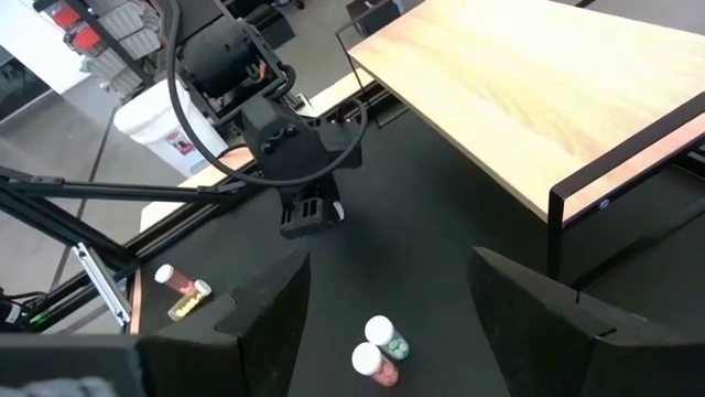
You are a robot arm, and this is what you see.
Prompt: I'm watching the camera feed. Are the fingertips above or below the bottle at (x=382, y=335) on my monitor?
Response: Above.

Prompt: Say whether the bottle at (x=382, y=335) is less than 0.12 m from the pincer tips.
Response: No.

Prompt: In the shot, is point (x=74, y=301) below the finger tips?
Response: Yes.

